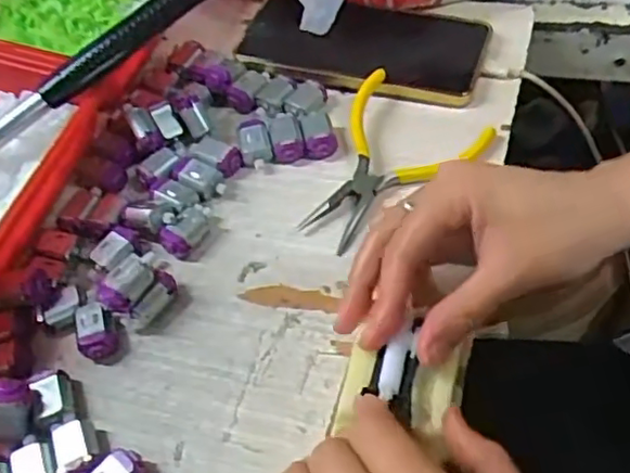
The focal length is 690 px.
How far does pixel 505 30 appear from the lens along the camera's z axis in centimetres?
47.7

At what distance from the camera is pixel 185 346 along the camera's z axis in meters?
0.355

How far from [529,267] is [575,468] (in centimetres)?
17.0

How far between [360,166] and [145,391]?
0.571 feet

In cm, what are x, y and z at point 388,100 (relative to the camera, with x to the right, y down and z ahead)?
(4.8, -8.9, 44.6)

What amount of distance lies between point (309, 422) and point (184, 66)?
0.907 ft

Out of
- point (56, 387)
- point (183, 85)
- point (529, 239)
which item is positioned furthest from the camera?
point (183, 85)

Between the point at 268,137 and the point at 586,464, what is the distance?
0.885 feet

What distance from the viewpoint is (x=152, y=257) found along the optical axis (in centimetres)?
38.3

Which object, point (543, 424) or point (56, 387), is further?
point (543, 424)

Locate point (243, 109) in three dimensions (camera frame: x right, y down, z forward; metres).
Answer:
(-0.047, -0.084, 0.455)

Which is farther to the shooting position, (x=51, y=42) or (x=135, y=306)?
(x=51, y=42)

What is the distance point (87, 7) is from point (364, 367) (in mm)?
365

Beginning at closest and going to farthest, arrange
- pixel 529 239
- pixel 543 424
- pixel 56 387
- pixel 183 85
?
1. pixel 529 239
2. pixel 56 387
3. pixel 543 424
4. pixel 183 85

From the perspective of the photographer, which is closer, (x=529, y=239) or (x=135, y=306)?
(x=529, y=239)

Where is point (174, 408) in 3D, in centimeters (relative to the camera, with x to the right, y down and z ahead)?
(-6.8, 8.3, 33.5)

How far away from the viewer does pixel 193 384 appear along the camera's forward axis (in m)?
0.341

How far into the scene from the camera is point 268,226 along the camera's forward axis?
1.300ft

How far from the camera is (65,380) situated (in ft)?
1.121

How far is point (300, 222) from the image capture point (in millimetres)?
393

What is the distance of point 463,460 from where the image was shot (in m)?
0.265

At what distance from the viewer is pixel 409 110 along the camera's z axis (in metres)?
0.438

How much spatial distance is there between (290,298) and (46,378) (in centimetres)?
12.7
